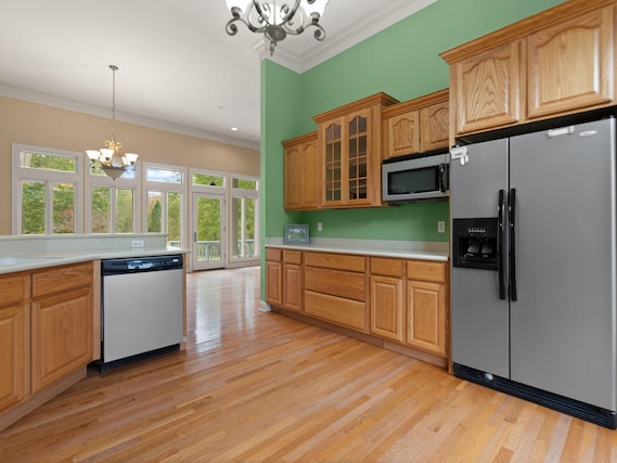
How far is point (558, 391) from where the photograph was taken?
1873 mm

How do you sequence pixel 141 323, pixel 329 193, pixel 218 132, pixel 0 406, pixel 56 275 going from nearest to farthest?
pixel 0 406 → pixel 56 275 → pixel 141 323 → pixel 329 193 → pixel 218 132

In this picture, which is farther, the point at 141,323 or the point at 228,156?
the point at 228,156

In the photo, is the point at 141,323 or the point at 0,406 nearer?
the point at 0,406

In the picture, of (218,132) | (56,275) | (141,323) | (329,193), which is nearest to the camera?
(56,275)

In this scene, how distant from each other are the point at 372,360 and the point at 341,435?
1040mm

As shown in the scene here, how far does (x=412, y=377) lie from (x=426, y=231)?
1459 millimetres

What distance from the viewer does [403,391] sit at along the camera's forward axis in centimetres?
217

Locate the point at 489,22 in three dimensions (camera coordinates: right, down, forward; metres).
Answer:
(1.69, -1.95, 2.86)

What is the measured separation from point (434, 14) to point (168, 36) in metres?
3.29

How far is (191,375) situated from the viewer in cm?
249

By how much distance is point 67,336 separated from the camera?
225 cm

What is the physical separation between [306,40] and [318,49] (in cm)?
25

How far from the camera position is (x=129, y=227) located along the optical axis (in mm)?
7094

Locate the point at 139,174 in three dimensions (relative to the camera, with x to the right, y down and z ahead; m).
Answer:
(-3.75, -1.28, 7.17)

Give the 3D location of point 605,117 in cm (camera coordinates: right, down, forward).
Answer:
(175, -67, 177)

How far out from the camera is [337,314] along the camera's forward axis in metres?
3.31

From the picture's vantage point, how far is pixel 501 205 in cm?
207

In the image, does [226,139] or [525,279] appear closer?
[525,279]

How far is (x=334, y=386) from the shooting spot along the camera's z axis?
7.41 feet

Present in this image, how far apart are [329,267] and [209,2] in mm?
3218

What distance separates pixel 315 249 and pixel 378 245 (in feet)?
2.50

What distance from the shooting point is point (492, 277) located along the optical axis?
7.03 feet
